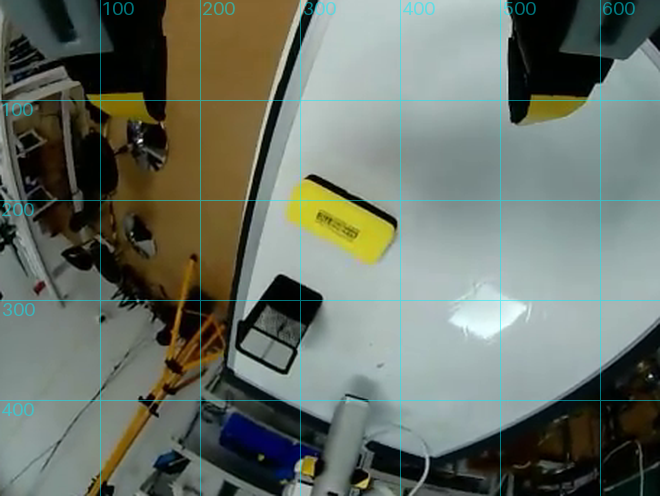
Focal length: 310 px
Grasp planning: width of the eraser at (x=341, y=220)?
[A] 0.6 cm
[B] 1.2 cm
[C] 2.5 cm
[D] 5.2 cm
D
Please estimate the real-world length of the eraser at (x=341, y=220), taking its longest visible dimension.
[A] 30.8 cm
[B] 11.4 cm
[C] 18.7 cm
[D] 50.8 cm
B
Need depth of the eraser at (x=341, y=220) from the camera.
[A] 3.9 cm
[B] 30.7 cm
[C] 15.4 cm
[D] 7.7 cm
B
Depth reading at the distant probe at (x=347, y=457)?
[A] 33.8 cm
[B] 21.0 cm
A
